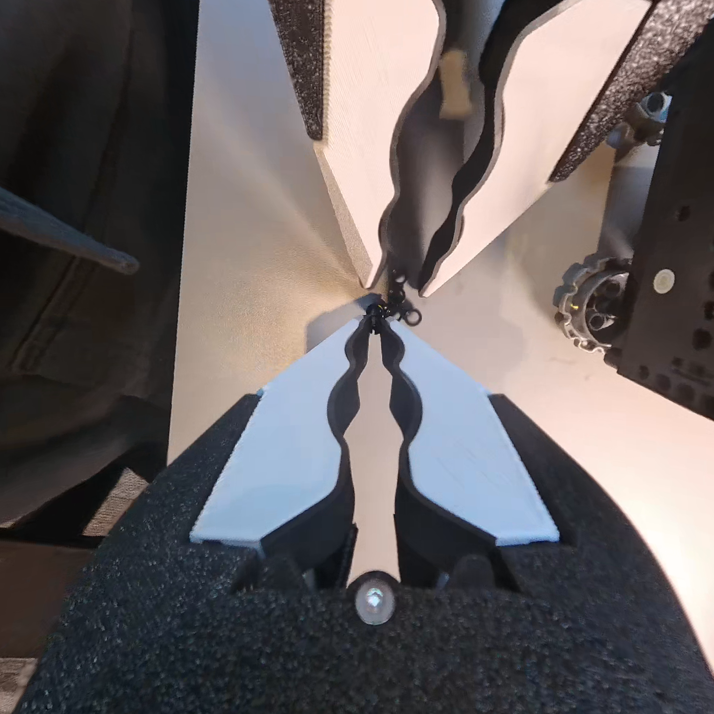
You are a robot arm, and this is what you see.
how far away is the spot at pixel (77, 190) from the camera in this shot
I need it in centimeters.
Roughly 13.5 cm from the viewpoint.

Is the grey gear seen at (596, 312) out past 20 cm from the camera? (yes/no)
No

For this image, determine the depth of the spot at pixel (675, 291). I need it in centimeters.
Depth: 10.6 cm.

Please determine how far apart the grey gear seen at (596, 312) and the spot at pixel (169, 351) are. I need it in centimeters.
approx 19.2 cm

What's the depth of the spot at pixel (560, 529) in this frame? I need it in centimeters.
Depth: 6.3 cm.

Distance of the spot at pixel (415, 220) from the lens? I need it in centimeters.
Estimated at 15.8 cm.

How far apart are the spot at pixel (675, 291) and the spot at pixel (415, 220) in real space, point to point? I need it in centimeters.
They're about 9.5 cm apart.

